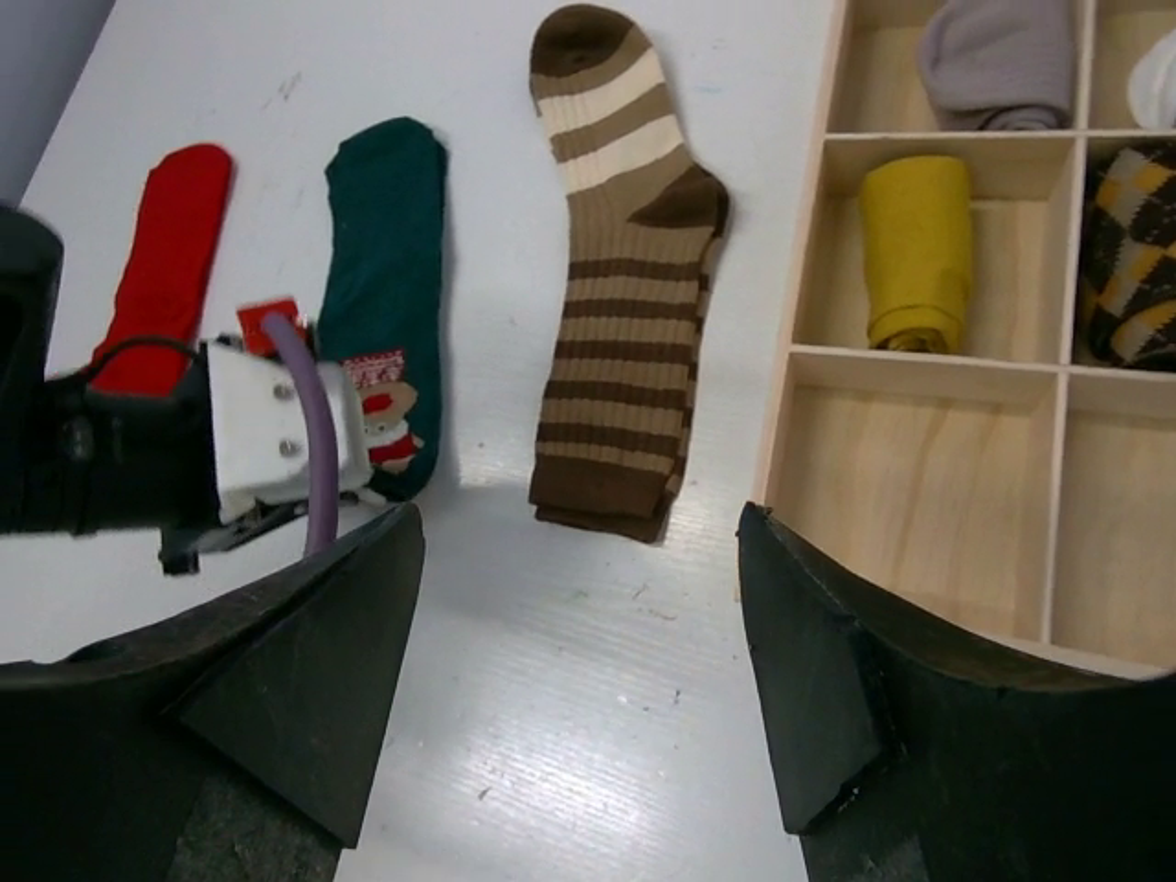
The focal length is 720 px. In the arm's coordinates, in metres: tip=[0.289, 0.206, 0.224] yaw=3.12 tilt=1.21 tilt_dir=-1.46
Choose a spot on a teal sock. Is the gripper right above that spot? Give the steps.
Teal sock: at (386, 173)
Going straight down, the gripper lands at: (738, 608)
Gap right in the image ~ -0.211 m
Gap up in the image ~ 0.280 m
Image right, in the arm's axes = (cos(yaw), sin(yaw)) = (cos(3.12), sin(3.12)) = (-1.000, 0.022)
Image up, in the arm's axes = (-sin(yaw), cos(yaw)) = (-0.022, -1.000)
Move = gap right * image right + gap up * image up = -0.211 * (-1.000, 0.022) + 0.280 * (-0.022, -1.000) = (0.205, -0.285) m
Goal = tip + move = (0.289, 0.206) + (0.205, -0.285) = (0.494, -0.079) m
Distance to move = sqrt(0.205**2 + (-0.285)**2) = 0.351 m
Lined up (within 0.02 m)? 0.351 >= 0.02, so no
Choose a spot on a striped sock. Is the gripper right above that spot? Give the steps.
Striped sock: at (647, 206)
Going straight down, the gripper lands at: (738, 608)
Gap right in the image ~ -0.038 m
Gap up in the image ~ 0.221 m
Image right, in the arm's axes = (cos(yaw), sin(yaw)) = (cos(3.12), sin(3.12)) = (-1.000, 0.022)
Image up, in the arm's axes = (-sin(yaw), cos(yaw)) = (-0.022, -1.000)
Move = gap right * image right + gap up * image up = -0.038 * (-1.000, 0.022) + 0.221 * (-0.022, -1.000) = (0.033, -0.222) m
Goal = tip + move = (0.289, 0.206) + (0.033, -0.222) = (0.322, -0.016) m
Distance to move = sqrt(0.033**2 + (-0.222)**2) = 0.224 m
Lined up (within 0.02 m)? 0.224 >= 0.02, so no
